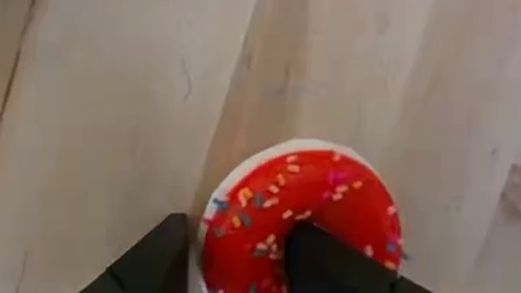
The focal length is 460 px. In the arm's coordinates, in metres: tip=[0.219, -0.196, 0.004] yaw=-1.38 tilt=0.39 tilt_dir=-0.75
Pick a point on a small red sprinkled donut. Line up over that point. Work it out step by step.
Small red sprinkled donut: at (307, 202)
Where the gripper would land: (240, 237)
Offset right in the image: about 0.012 m
Offset up in the image: about 0.010 m
Image right, in the arm's axes = (cos(yaw), sin(yaw)) = (cos(-1.38), sin(-1.38)) = (0.190, -0.982)
Image up, in the arm's axes = (-sin(yaw), cos(yaw)) = (0.982, 0.190)
Move = offset right * image right + offset up * image up = 0.012 * (0.190, -0.982) + 0.010 * (0.982, 0.190) = (0.012, -0.010) m
Goal = tip + move = (0.219, -0.196) + (0.012, -0.010) = (0.231, -0.206) m
Length of the move = sqrt(0.012^2 + (-0.010)^2) = 0.016 m
Lined up before the move (within 0.02 m)? 0.016 < 0.02, so yes
